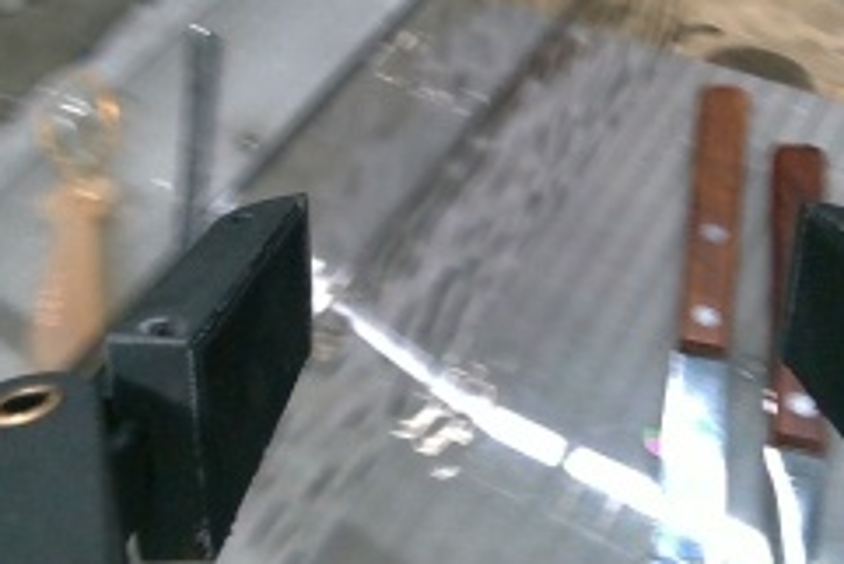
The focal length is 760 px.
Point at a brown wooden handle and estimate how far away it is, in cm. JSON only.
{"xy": [71, 289], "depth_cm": 23.9}
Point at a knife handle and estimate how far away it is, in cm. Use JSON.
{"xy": [716, 180], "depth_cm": 23.7}
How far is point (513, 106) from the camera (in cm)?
18.7
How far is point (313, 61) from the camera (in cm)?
30.6
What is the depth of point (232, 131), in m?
0.28
